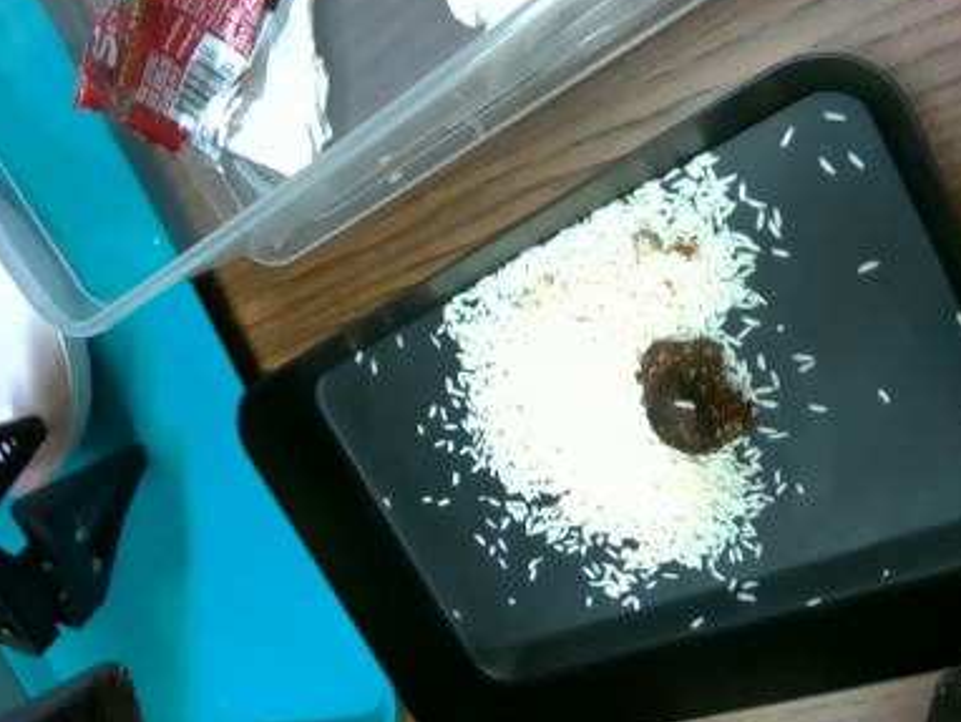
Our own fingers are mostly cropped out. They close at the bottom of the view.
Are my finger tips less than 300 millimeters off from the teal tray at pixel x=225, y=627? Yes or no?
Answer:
No
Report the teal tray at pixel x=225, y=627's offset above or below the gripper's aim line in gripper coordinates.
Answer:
Down: 225 millimeters
